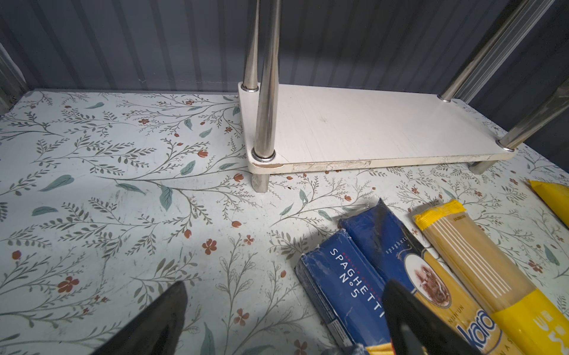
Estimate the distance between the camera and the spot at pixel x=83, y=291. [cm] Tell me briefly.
19 centimetres.

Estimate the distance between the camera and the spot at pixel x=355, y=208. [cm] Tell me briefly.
31 centimetres.

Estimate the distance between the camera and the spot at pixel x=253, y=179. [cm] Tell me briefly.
28 centimetres.

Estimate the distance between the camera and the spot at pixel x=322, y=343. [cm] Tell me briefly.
19 centimetres.

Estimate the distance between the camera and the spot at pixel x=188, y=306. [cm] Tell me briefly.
19 centimetres.

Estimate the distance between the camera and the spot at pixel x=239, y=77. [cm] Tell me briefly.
48 centimetres.

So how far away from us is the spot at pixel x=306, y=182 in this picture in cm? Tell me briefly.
It's roughly 32 centimetres from the lens.

